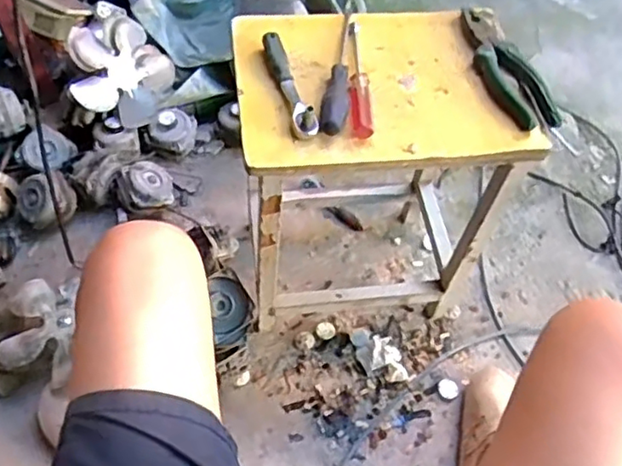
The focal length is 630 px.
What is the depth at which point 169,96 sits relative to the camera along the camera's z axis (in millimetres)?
1171

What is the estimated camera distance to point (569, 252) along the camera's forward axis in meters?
1.12

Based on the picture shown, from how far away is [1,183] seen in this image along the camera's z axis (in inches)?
41.94

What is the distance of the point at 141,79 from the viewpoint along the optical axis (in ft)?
3.71

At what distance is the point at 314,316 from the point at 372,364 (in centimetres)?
12.0

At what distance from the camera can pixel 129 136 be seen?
113.0cm

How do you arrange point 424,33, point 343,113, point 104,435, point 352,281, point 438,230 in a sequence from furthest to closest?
1. point 352,281
2. point 438,230
3. point 424,33
4. point 343,113
5. point 104,435

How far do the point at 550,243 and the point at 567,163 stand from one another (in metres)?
0.19

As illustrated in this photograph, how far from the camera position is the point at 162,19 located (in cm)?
119.6

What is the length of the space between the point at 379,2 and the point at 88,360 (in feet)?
4.22

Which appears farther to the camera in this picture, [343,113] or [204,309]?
[343,113]

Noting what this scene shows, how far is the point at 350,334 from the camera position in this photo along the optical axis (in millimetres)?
998

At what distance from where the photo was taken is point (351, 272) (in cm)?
108.0

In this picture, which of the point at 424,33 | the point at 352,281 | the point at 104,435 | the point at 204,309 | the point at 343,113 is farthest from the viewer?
the point at 352,281

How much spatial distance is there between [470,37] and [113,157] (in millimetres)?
648

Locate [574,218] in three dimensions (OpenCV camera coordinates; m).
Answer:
(0.486, -0.026, 1.157)

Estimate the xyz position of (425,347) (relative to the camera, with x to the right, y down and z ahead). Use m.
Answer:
(0.185, 0.184, 1.011)

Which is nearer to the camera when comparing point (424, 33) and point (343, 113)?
point (343, 113)

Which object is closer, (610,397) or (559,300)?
(610,397)

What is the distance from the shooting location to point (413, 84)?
720mm

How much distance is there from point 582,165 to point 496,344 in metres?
0.44

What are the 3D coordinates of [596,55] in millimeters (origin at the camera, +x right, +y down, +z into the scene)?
(659, -409, 1446)

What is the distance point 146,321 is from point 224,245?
19.83 inches
